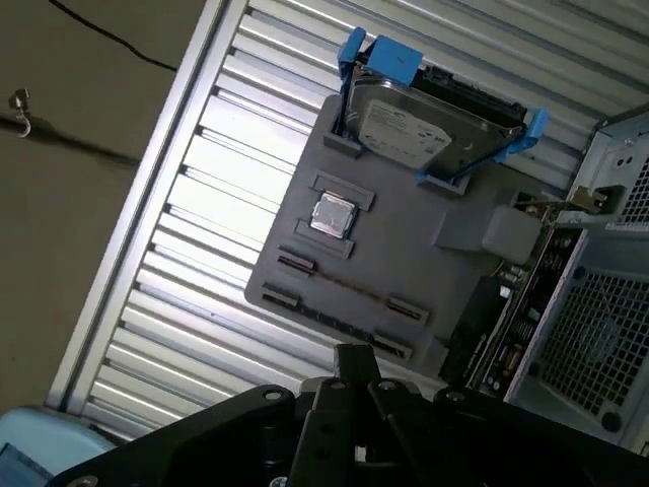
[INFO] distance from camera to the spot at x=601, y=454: 8.6 cm.
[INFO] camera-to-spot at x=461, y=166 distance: 29.8 cm.
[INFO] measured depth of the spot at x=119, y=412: 38.4 cm.
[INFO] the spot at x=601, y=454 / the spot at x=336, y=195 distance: 28.8 cm.
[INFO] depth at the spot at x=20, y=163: 115.7 cm.
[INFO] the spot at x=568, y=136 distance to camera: 36.9 cm.
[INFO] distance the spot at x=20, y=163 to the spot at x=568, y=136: 137.3 cm.
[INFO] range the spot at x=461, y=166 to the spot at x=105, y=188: 114.4 cm.
